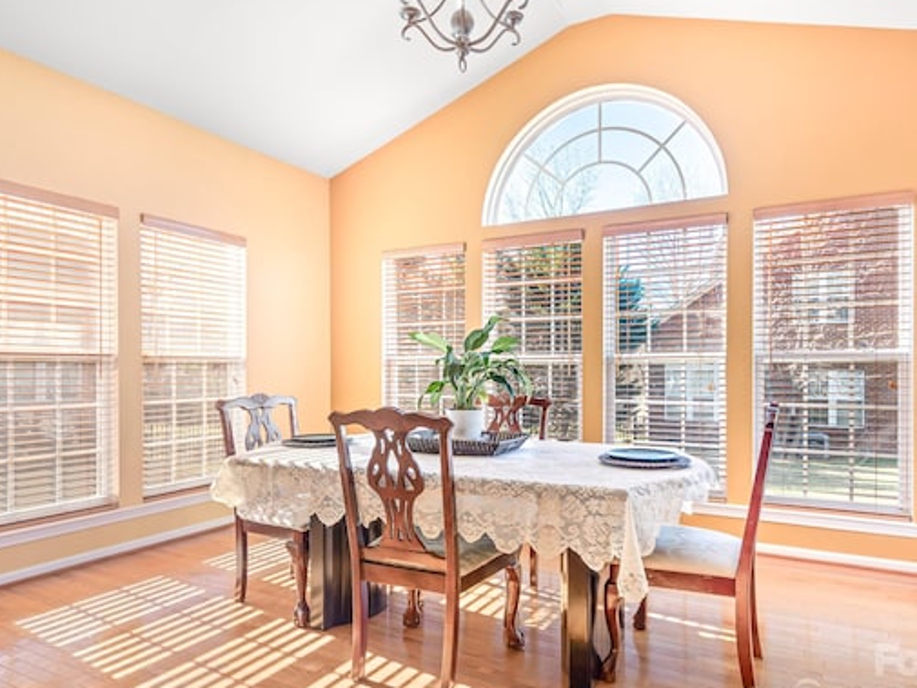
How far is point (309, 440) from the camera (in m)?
3.07
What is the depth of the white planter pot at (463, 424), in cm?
279.7
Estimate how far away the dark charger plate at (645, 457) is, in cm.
247.7
